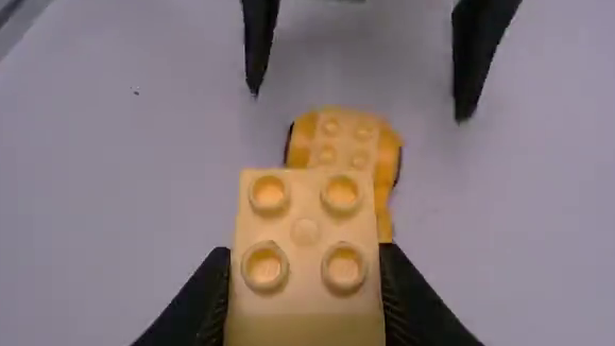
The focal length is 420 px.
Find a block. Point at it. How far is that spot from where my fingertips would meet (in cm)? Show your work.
Where the fingertips would meet: pixel (311, 270), depth ≈ 9.5 cm
Block: pixel (305, 298), depth ≈ 8.3 cm
Forward = object depth - fingertip depth = 8.3 - 9.5 = -1.2 cm
Right of the fingertips ≈ -0.1 cm
Down from the fingertips ≈ 0.1 cm
Total distance = √(forward² + right² + down²) = √((-1.2)² + (-0.1)² + 0.1²) = 1.2 cm
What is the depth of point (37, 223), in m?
0.219
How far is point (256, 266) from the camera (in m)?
0.085
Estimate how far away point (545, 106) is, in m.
0.265
